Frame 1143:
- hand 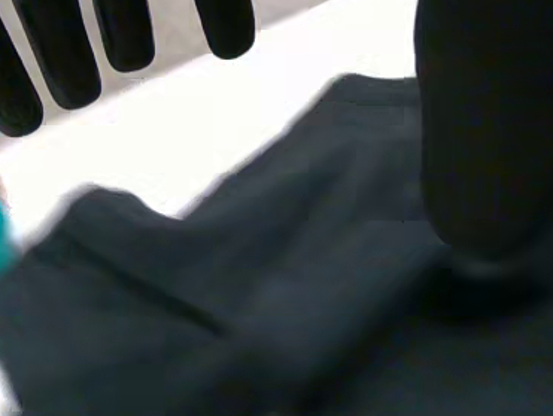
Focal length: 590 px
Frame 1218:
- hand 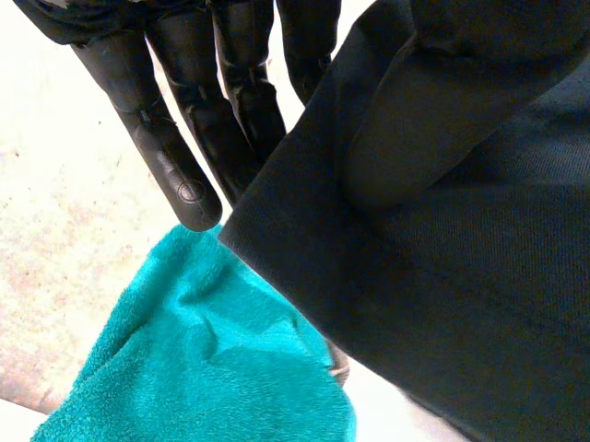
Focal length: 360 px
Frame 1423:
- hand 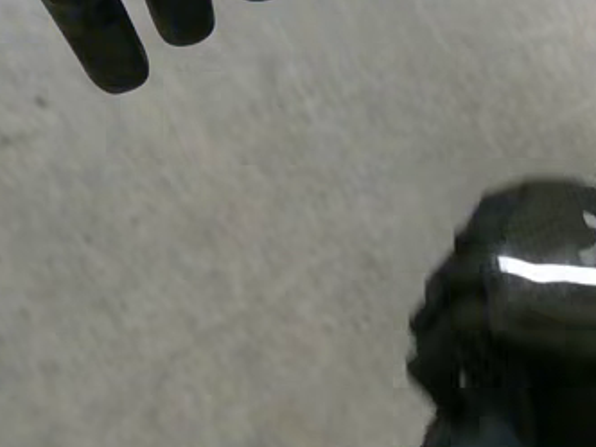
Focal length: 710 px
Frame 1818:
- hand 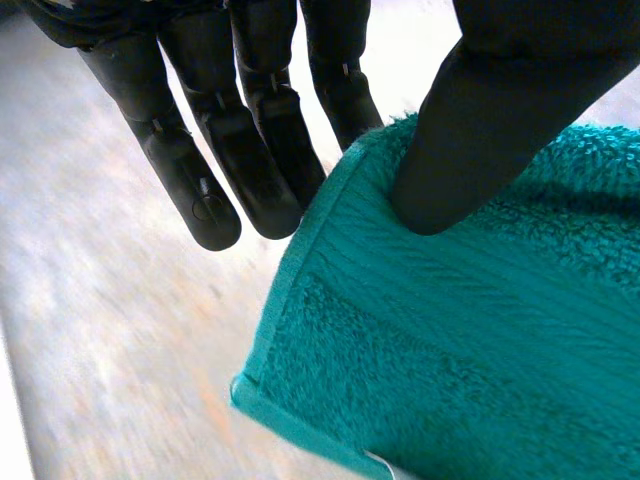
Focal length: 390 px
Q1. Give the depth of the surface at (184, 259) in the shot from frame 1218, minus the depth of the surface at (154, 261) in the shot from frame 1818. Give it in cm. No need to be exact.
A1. -26 centimeters

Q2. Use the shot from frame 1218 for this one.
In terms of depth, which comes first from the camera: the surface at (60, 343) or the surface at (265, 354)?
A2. The surface at (265, 354)

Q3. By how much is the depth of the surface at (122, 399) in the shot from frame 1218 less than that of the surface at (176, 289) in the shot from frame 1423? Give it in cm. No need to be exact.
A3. 51 centimeters

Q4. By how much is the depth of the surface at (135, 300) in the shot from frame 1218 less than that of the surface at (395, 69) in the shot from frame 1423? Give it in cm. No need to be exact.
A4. 86 centimeters

